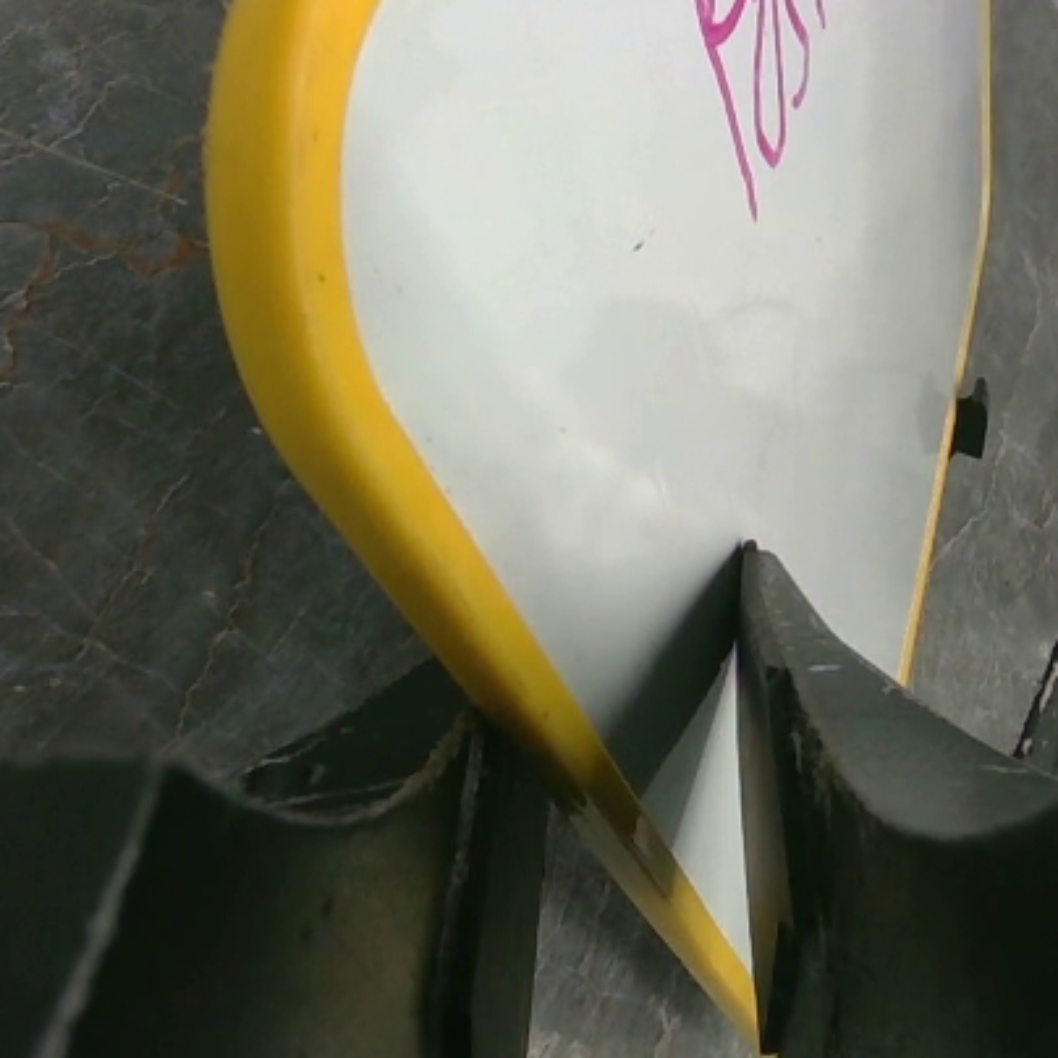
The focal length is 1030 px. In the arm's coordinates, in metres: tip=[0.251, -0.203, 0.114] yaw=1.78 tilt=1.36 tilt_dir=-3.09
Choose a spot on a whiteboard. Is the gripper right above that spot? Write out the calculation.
Whiteboard: at (656, 145)
Where the gripper would land: (641, 581)
Offset right in the image ≈ -0.035 m
Offset up in the image ≈ 0.027 m
Image right, in the arm's axes = (cos(yaw), sin(yaw)) = (cos(1.78), sin(1.78)) = (-0.208, 0.978)
Image up, in the arm's axes = (-sin(yaw), cos(yaw)) = (-0.978, -0.208)
Move = offset right · image right + offset up · image up = -0.035 · (-0.208, 0.978) + 0.027 · (-0.978, -0.208) = (-0.019, -0.040) m
Target = tip + move = (0.251, -0.203) + (-0.019, -0.040) = (0.232, -0.243) m
Distance to move = √((-0.019)² + (-0.040)²) = 0.044 m
Lined up (within 0.02 m)? 0.044 ≥ 0.02, so no
